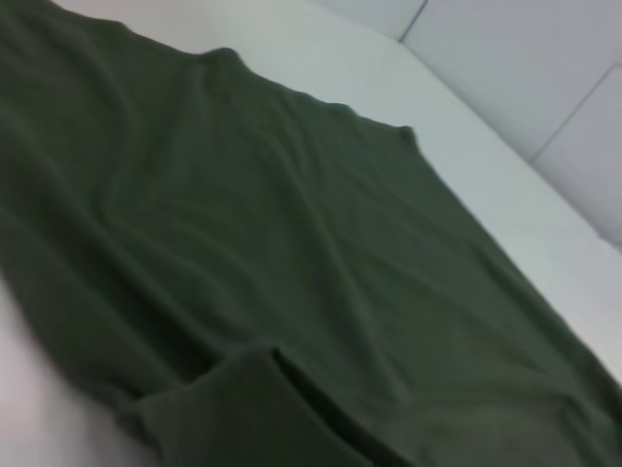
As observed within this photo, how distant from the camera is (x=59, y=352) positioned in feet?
0.82

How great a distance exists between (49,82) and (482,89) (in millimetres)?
890

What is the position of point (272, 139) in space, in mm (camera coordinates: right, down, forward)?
(-29, -88, 530)

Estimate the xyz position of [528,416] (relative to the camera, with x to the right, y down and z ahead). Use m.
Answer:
(0.148, 0.119, 0.396)

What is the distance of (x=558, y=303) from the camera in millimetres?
596

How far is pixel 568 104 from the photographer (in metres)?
1.00

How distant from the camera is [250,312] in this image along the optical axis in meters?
0.33

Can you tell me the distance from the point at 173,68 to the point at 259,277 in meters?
0.25

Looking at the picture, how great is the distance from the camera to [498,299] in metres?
0.51

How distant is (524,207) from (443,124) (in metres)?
0.20

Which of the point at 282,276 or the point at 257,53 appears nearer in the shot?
the point at 282,276

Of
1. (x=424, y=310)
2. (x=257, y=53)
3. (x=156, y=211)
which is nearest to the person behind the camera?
(x=156, y=211)

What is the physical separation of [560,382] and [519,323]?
0.07 m

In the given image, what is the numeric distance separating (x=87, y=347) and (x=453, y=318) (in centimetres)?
27.8

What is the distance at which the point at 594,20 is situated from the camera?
97.3cm

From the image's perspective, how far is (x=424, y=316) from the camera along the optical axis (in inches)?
16.75

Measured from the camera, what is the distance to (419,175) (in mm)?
668

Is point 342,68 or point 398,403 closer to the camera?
point 398,403

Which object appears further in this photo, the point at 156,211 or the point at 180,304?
the point at 156,211

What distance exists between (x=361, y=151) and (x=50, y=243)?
39.9cm

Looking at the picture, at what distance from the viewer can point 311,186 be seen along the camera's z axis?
50.5 centimetres

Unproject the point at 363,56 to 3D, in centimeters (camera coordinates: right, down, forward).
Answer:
(9.7, -29.6, 97.4)

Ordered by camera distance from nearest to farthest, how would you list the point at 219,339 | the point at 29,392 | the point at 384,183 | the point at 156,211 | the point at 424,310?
the point at 29,392 → the point at 219,339 → the point at 156,211 → the point at 424,310 → the point at 384,183
